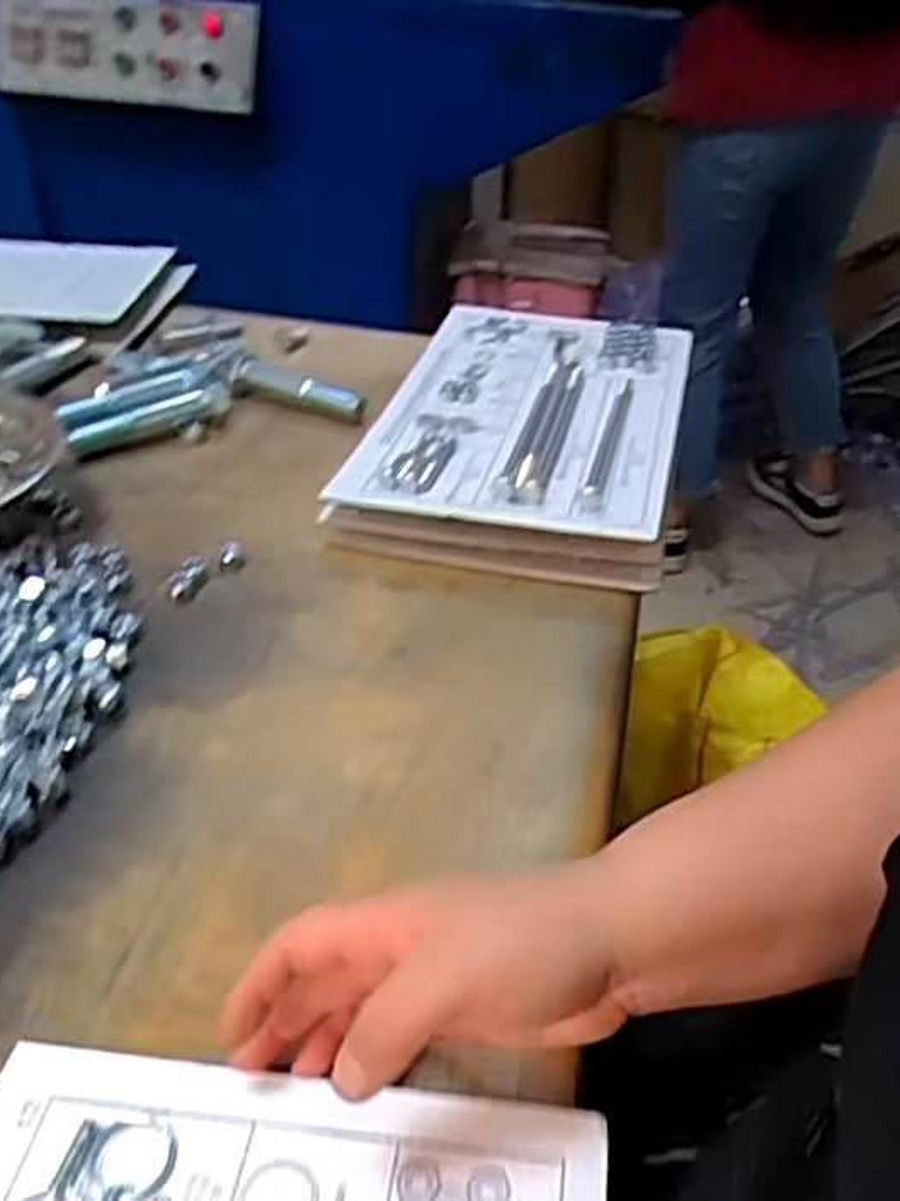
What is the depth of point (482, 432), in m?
0.80
